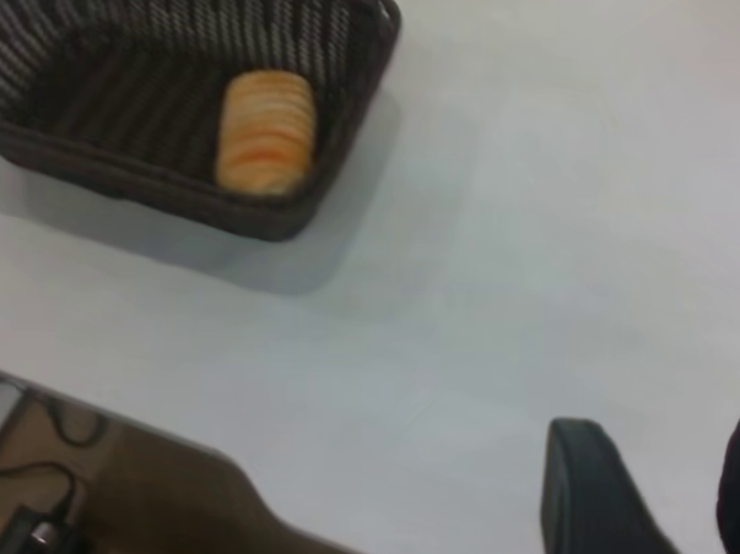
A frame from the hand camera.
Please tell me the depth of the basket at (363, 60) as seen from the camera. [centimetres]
50.6 cm from the camera.
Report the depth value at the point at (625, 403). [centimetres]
The depth is 46.8 cm.
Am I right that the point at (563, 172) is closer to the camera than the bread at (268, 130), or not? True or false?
false
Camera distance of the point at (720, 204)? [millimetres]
Estimated at 542 mm.
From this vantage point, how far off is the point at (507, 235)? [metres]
Somewhere near 0.529 m.
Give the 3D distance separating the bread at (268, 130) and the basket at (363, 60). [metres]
Best guess: 0.090 m.
